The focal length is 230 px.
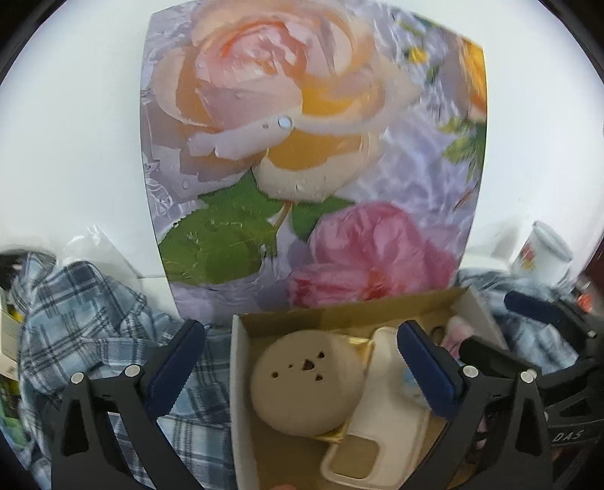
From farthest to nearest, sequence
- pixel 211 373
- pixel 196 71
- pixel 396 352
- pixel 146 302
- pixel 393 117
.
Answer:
pixel 146 302 > pixel 396 352 > pixel 211 373 > pixel 393 117 > pixel 196 71

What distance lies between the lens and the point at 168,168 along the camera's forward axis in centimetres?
14.1

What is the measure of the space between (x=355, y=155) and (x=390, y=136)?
0.031 m

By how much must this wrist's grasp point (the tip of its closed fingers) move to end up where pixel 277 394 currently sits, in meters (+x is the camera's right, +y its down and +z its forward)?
(-0.015, 0.058, 0.002)

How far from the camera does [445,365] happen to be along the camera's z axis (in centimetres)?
6.9

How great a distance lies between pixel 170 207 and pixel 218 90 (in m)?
0.093

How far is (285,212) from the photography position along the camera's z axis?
167 mm

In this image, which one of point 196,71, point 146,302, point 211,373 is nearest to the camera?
point 196,71

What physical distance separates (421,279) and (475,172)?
0.398ft

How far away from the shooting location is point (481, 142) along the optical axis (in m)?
0.148

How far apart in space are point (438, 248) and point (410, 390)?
132mm

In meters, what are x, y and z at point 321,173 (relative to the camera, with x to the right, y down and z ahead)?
(0.015, -0.057, 0.156)

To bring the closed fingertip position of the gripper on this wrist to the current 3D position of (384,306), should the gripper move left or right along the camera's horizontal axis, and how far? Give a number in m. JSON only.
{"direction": "right", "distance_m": 0.075}

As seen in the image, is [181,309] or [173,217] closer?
[173,217]

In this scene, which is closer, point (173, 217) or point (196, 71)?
point (196, 71)

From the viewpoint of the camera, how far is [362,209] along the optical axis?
0.171 metres

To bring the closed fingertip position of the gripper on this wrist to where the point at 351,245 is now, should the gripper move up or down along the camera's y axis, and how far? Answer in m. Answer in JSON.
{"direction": "up", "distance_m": 0.041}

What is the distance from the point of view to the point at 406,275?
0.677ft

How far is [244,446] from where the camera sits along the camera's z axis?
0.111 meters

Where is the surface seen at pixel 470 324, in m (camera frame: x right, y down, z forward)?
(0.180, 0.075, 0.190)

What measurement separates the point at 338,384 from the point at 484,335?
0.167 meters

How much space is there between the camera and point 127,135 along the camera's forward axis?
0.144 metres

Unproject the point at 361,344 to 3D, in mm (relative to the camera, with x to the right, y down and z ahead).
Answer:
(47, 70, 167)

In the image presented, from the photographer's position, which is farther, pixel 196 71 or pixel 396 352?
pixel 396 352

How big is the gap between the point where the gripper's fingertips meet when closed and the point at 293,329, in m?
0.070

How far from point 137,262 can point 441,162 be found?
0.339m

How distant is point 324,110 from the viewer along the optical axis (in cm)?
13.5
